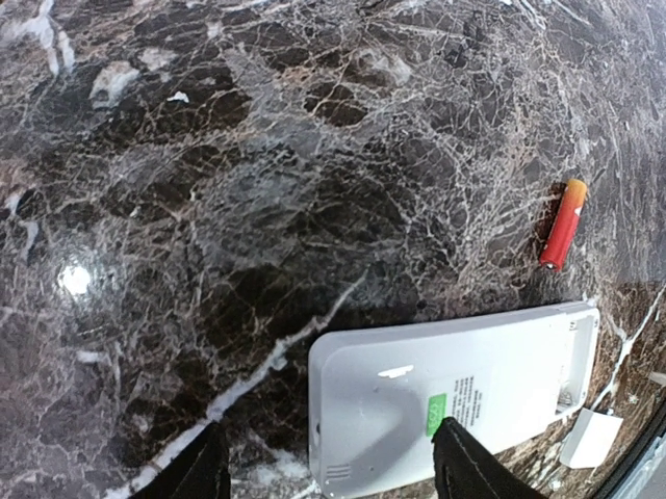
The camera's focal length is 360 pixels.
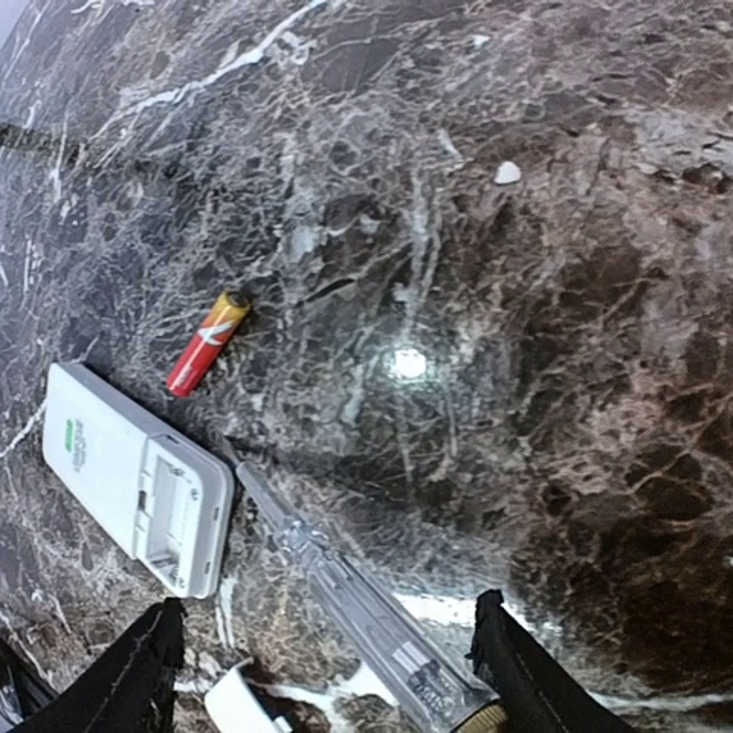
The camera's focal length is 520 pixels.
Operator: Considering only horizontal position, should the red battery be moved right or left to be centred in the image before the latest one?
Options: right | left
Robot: left
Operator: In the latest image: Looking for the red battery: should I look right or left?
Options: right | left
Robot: left
